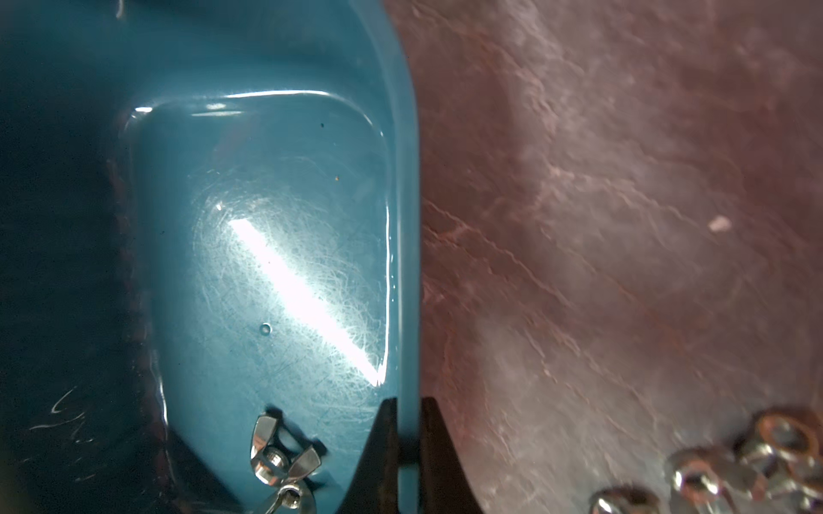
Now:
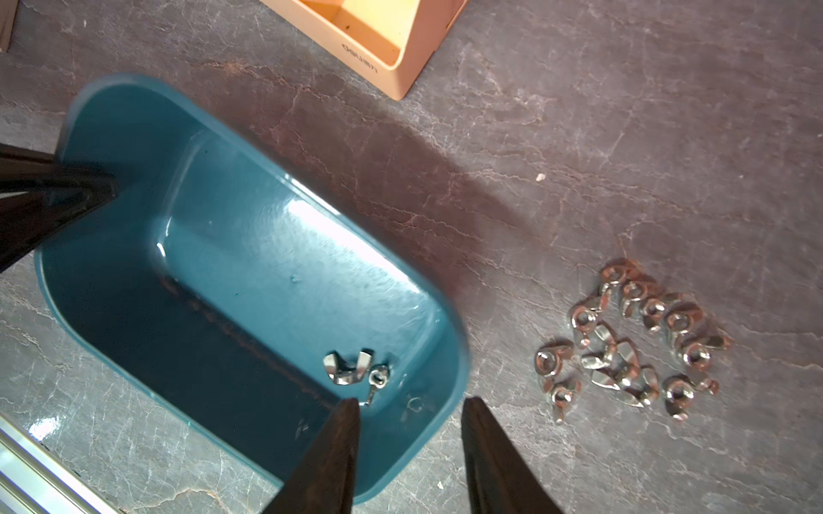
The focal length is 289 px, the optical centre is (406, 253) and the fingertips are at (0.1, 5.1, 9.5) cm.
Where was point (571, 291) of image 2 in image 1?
[690, 427]
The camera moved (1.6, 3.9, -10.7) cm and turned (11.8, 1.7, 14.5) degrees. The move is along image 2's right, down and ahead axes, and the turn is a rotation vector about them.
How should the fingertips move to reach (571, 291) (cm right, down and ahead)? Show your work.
Same point in image 1: (690, 427)
Lens distortion: small
With the camera's turn undone = (690, 427) rotated by (-11.8, -1.7, -14.5) degrees = (754, 422)
Shift in x = 754 − 571 = 183 px
Pixels from centre = 754 − 406 = 348 px
Depth = (focal length × move right − pixels from centre × move ahead) / shift = (289 × 1.6 − 348 × (-10.7)) / 183 = (462.4 − (-3723.6)) / 183 = 4186 / 183 = 22.9 cm
Right of the camera ≈ 13.1 cm
Down from the camera ≈ 2.8 cm
From the fingertips = (right, down, depth) − fingertips = (13.1, 2.8, 22.9) − (0.1, 5.1, 9.5) = (13.0, -2.3, 13.4) cm
If I closed now, would that point be between the fingertips? no
